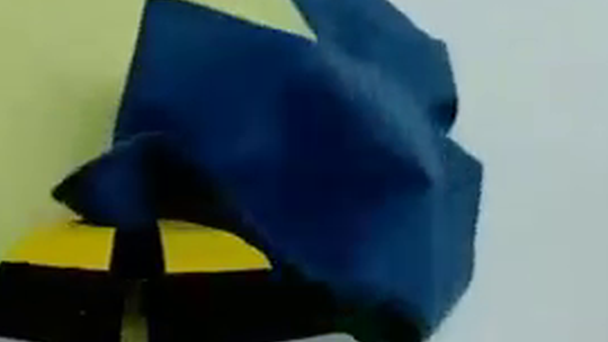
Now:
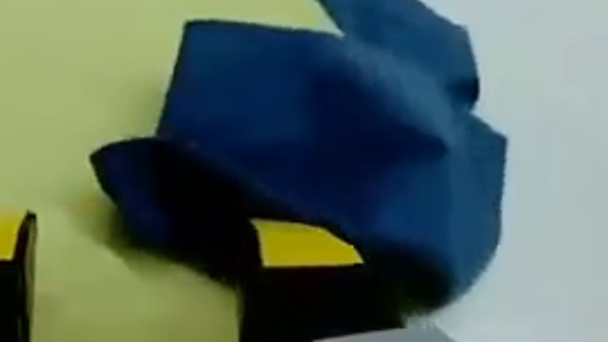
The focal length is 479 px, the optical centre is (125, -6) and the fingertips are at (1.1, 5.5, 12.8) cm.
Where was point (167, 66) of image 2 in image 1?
[128, 45]
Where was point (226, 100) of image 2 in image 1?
[194, 94]
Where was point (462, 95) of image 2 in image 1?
[441, 117]
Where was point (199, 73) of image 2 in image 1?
[162, 55]
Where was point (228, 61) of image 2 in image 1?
[194, 48]
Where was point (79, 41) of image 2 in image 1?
[30, 20]
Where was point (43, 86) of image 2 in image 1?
out of view
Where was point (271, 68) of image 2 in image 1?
[242, 66]
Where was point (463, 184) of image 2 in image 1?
[440, 216]
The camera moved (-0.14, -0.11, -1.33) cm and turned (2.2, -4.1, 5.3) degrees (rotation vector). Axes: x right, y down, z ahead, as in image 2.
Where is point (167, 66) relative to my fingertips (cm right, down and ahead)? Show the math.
Same point in image 1: (128, 45)
Lens distortion: small
Without the rotation = (128, 45) rotated by (-2.2, 4.1, -5.3) degrees = (168, 62)
Disparity in y = 62 - 66 = -4 px, too small to triangulate
Estimated depth: about 17.7 cm
Right of the camera = (x - centre x) * depth / focal length = (167 - 125) * 17.7 / 479 = 1.6 cm
Down from the camera = (y - centre y) * depth / focal length = (66 - (-6)) * 17.7 / 479 = 2.7 cm
Offset = (right, down, depth) - fingertips = (1.6, 2.7, 17.7) - (1.1, 5.5, 12.8) = (0.5, -2.8, 4.9) cm
Would the fingertips close on that exact spot? no
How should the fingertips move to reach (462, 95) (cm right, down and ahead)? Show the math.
Same point in image 1: (441, 117)
Lens distortion: too large to triangulate
Estimated depth: about 15.5 cm
Right of the camera: about 13.6 cm
Down from the camera: about 4.1 cm
Offset = (right, down, depth) - fingertips = (13.6, 4.1, 15.5) - (1.1, 5.5, 12.8) = (12.5, -1.4, 2.7) cm
Would the fingertips close on that exact spot? no
